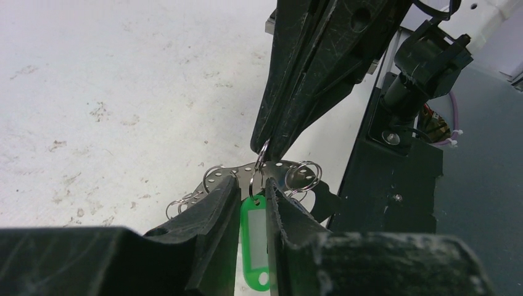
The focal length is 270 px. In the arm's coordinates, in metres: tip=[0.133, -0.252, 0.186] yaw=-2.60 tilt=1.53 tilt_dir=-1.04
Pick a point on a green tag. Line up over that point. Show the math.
Green tag: at (253, 226)
Going straight down, the gripper lands at: (227, 262)
Gap right in the picture ≈ 0.003 m
Gap up in the picture ≈ -0.024 m, after correcting for the viewing angle (in raw pixels, the point is above the landing spot)
Picture right, in the arm's axes = (cos(yaw), sin(yaw)) = (cos(-2.60), sin(-2.60)) = (-0.857, -0.516)
Picture up, in the arm's axes = (-sin(yaw), cos(yaw)) = (0.516, -0.857)
Move = gap right * picture right + gap up * picture up = 0.003 * (-0.857, -0.516) + (-0.024) * (0.516, -0.857) = (-0.015, 0.019) m
Target = tip + move = (0.133, -0.252) + (-0.015, 0.019) = (0.118, -0.233) m
Length of the move = sqrt((-0.015)^2 + 0.019^2) = 0.024 m
Lined up to begin with (within 0.02 m)? 0.024 >= 0.02, so no
